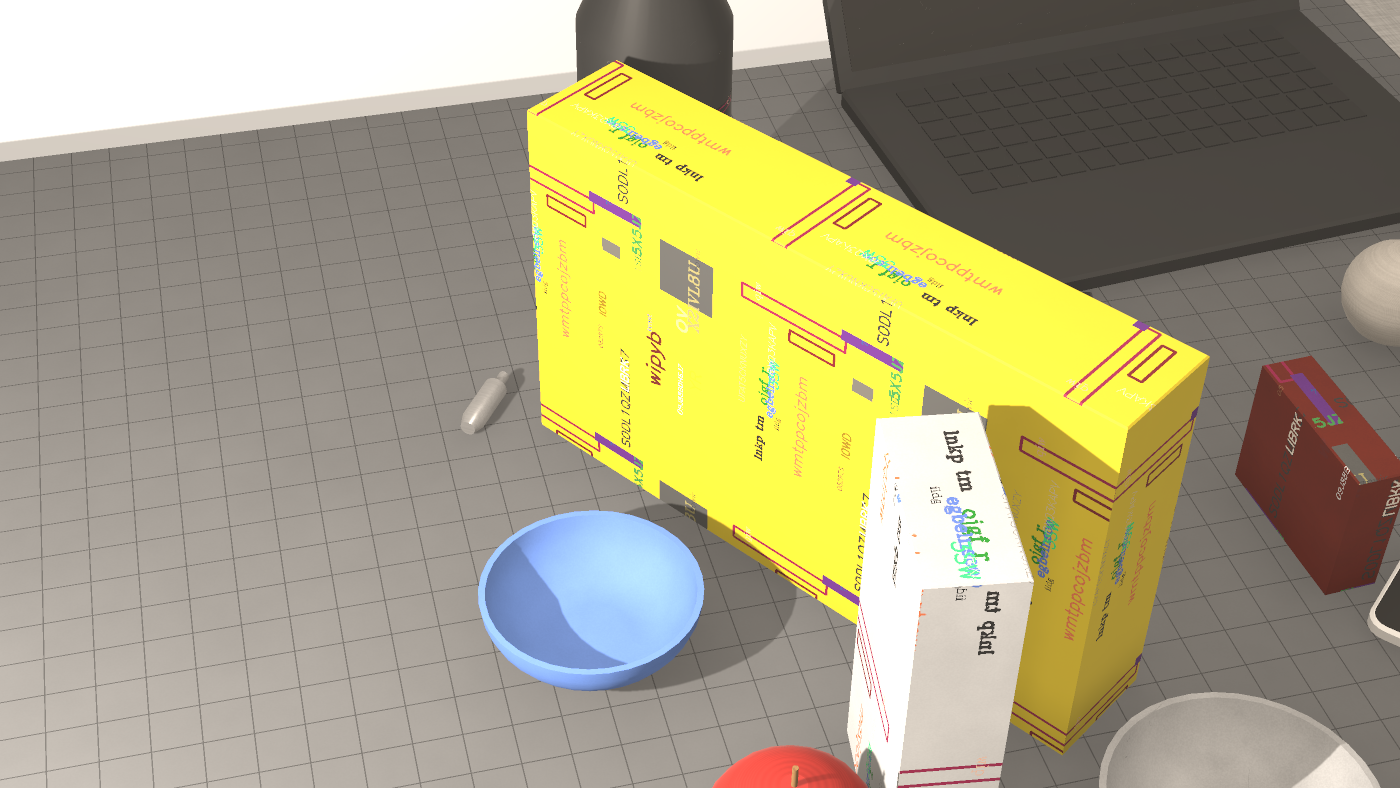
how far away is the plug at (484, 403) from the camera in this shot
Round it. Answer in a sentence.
The range from the camera to the plug at (484, 403) is 104 cm.
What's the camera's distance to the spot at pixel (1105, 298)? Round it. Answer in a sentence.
The spot at pixel (1105, 298) sits 113 cm from the camera.
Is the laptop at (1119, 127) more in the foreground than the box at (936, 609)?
no
